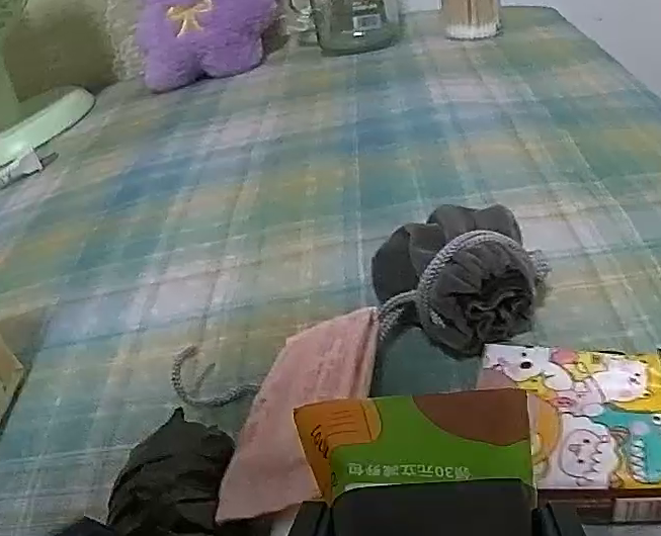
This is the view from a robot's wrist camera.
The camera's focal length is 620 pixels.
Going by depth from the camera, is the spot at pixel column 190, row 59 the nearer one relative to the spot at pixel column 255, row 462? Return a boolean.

False

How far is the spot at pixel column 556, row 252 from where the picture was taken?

24.8cm.

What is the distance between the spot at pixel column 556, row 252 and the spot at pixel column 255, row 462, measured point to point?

15.5cm.

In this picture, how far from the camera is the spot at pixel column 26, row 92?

68.3cm.

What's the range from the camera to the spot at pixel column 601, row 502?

13.6cm.

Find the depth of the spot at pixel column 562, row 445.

14.4cm.

